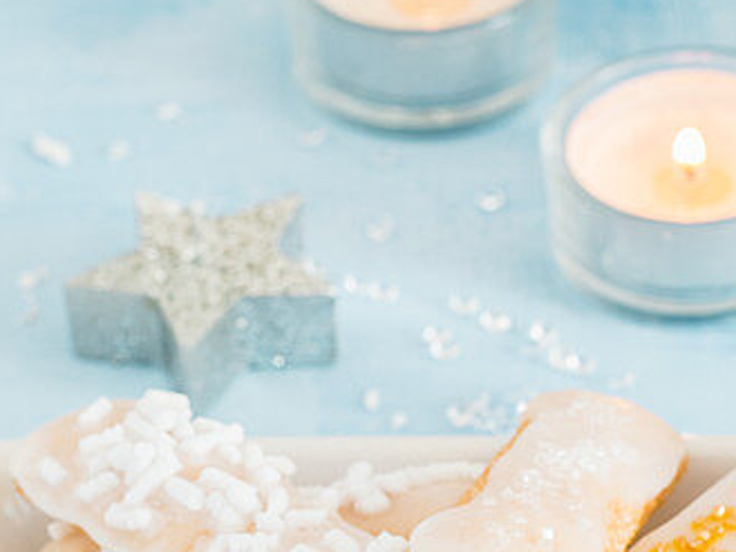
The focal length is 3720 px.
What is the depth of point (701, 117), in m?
0.59
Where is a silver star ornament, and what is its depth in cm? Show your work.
Pixel: (204, 296)
Edge pixels: (68, 305), (332, 291)
Size in pixels = √((332 - 68)² + (305 - 291)²) = 264 px
True size ≈ 4.1 cm
Distance = focal length × true size / size in pixels = 3720 × 4.1 / 264 = 57.8 cm
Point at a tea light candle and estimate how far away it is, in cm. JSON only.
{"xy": [690, 182], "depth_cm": 58.7}
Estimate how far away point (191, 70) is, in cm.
64.3
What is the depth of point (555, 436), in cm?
49.9
